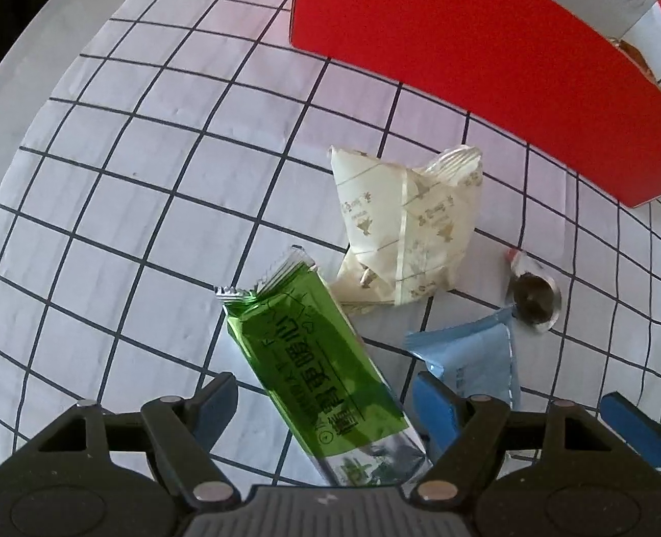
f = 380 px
Input: Is the red box at (484, 65) nearer the camera than the green bar at (315, 371) is?
Output: no
Input: Find the distance between the worktop at (137, 193) and the camera.
Output: 18 cm
Input: Which sits closer to the camera, the point at (345, 144) or the point at (504, 391), in this frame?
Output: the point at (504, 391)
